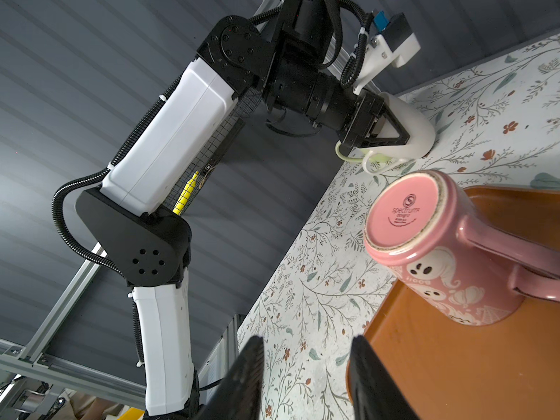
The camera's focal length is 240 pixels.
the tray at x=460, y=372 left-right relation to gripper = right
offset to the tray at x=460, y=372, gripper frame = 134 mm to the right, 123 mm down and 63 mm forward
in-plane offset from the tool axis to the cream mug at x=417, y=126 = 171 mm to the right and 28 mm up
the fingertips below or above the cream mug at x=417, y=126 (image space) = below
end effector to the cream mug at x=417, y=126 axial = 316 mm
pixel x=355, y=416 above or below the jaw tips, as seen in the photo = below
